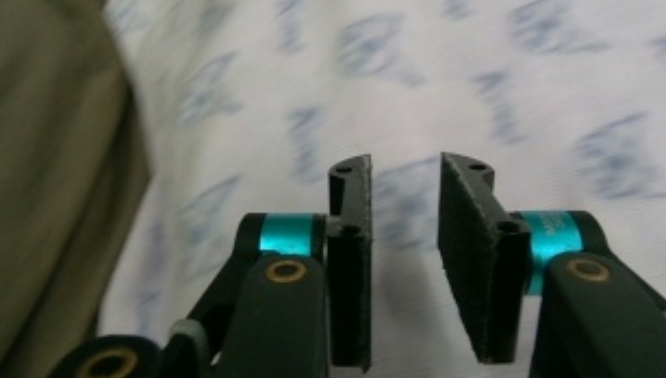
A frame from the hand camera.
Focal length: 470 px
[request] Is pixel (x=571, y=311) more in the foreground than pixel (x=460, y=233)? Yes or no?
[reply] yes
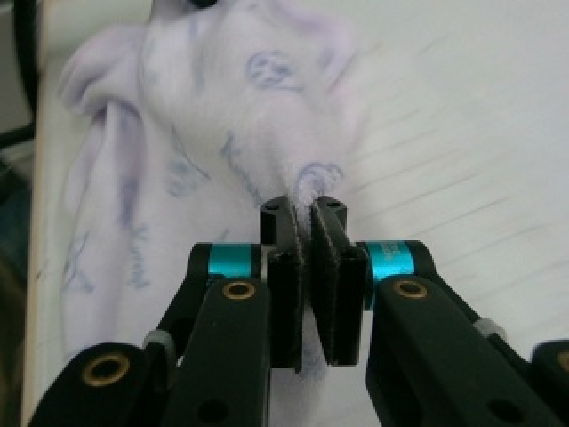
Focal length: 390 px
[request] Is pixel (x=393, y=258) more in the foreground than pixel (x=480, y=205)? Yes or no?
[reply] yes
